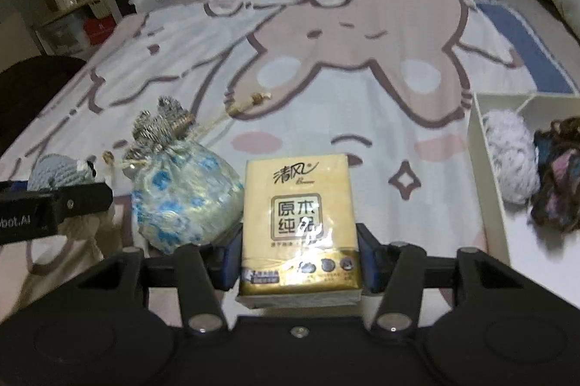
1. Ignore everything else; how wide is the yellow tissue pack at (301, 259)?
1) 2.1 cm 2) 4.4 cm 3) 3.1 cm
2)
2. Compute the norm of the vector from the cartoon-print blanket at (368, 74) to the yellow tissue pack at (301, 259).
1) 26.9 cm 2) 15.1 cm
1)
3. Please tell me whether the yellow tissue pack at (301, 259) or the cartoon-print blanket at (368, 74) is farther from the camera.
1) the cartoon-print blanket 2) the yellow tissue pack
1)
